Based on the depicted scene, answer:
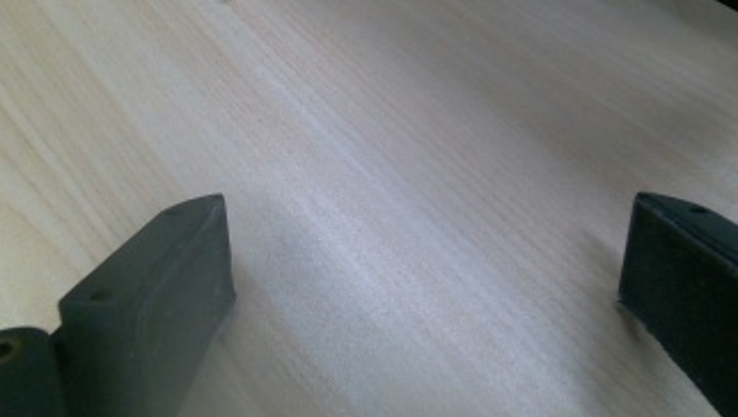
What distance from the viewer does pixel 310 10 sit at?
0.461ft

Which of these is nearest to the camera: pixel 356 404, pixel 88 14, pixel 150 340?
pixel 150 340

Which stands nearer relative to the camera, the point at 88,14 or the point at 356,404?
the point at 356,404

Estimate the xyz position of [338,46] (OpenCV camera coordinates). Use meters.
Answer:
(-0.008, -0.044, 0.134)

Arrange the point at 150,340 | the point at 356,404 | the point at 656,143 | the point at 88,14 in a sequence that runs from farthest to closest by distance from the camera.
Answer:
the point at 88,14 > the point at 656,143 > the point at 356,404 > the point at 150,340

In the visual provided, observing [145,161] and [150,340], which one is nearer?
[150,340]

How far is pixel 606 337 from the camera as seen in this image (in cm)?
9.7

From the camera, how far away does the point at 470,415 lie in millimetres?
92

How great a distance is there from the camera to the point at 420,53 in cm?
13.2

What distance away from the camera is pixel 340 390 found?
95 millimetres

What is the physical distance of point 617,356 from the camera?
0.10 metres

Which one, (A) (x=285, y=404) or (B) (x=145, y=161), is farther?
(B) (x=145, y=161)

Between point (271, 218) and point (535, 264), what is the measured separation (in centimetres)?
5.8

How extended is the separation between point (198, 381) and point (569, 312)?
2.91 inches

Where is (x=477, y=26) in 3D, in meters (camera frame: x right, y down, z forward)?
(0.030, -0.051, 0.136)

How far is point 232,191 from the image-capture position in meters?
0.12

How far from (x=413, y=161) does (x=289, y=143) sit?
0.099ft

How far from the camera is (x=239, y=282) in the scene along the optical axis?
0.10 m

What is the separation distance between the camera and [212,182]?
0.12m

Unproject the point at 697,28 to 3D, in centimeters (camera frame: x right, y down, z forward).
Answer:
(9.1, -5.0, 13.2)

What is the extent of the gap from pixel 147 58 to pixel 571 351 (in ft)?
0.41

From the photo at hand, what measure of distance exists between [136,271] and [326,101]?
0.235 feet

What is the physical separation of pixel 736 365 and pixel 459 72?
3.49 inches
